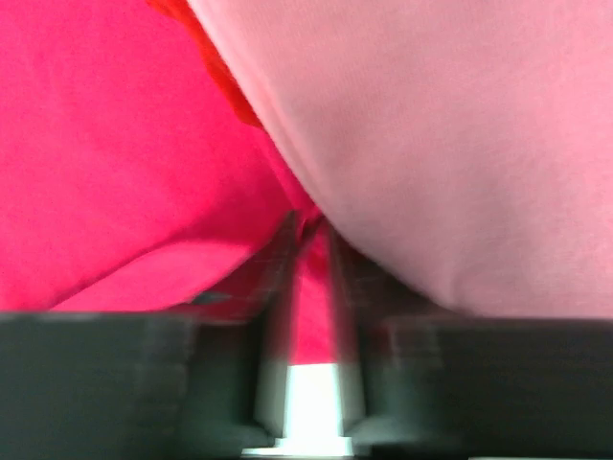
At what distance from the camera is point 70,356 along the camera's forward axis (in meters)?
0.038

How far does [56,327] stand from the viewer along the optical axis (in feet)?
0.128

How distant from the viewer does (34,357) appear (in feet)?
0.123

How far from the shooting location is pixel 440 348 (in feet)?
0.112

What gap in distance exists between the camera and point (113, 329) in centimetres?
3.9

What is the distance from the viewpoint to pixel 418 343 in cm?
3.4

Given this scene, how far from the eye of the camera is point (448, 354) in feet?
0.112

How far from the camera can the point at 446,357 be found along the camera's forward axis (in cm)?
3.4
